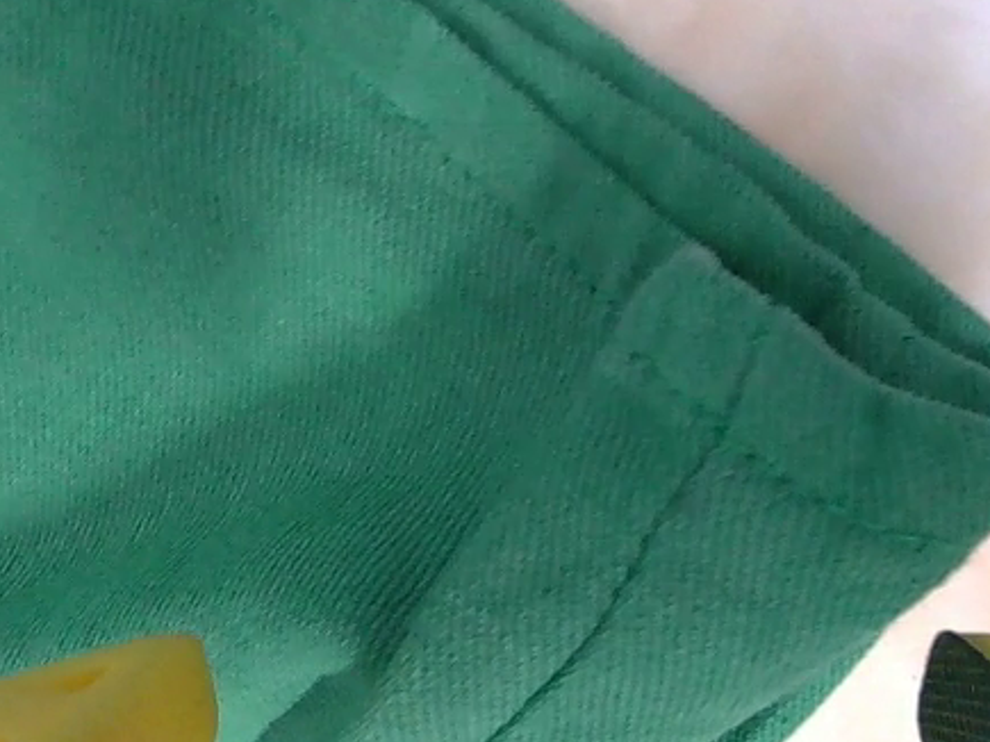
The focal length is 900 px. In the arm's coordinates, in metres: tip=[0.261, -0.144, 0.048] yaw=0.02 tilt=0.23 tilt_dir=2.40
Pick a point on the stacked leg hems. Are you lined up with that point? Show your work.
Stacked leg hems: pixel (797, 399)
Going straight down, the gripper lands at: (587, 630)
Error right in the image ≈ 0.023 m
Error up in the image ≈ 0.027 m
Image right, in the arm's axes = (cos(yaw), sin(yaw)) = (cos(0.02), sin(0.02)) = (1.000, 0.020)
Image up, in the arm's axes = (-sin(yaw), cos(yaw)) = (-0.020, 1.000)
Move = error right × image right + error up × image up = 0.023 × (1.000, 0.020) + 0.027 × (-0.020, 1.000) = (0.022, 0.027) m
New position = tip + move = (0.261, -0.144) + (0.022, 0.027) = (0.283, -0.117) m
Length of the move = √(0.022² + 0.027²) = 0.035 m
Lined up (within 0.02 m)? 0.035 ≥ 0.02, so no
